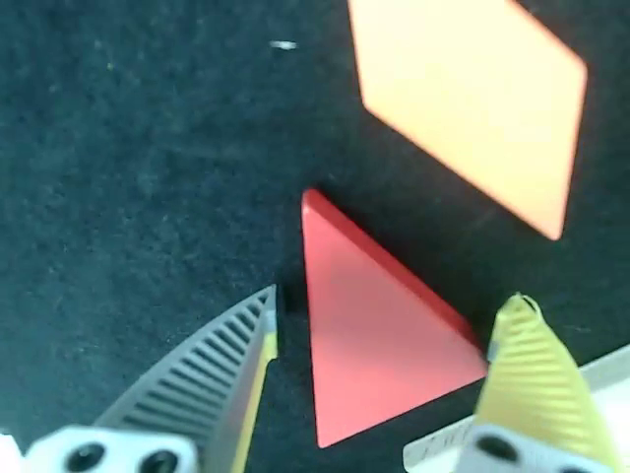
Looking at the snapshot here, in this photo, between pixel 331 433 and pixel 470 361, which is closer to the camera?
pixel 470 361

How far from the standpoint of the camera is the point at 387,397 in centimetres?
12.2

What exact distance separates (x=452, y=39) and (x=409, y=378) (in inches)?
3.22

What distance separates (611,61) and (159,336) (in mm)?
126

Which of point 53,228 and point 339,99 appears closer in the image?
point 339,99

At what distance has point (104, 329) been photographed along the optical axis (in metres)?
0.135

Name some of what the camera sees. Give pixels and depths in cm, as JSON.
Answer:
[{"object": "red triangle", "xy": [375, 345], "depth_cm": 11.1}, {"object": "orange parallelogram", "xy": [472, 109], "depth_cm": 7.9}]

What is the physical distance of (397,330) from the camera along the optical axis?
10.7 centimetres

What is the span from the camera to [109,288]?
0.124 meters

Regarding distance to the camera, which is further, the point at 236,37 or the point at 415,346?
the point at 415,346

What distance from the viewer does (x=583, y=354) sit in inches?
4.45

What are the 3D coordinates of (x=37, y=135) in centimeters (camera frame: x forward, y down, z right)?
(9.8, -2.1, -5.8)

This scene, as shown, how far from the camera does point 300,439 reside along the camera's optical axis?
0.510 feet

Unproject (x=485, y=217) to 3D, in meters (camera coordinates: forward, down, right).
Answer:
(0.095, -0.003, 0.038)

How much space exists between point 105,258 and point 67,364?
0.055m

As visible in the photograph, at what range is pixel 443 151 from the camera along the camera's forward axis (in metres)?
0.085

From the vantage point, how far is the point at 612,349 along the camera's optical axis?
11.1cm
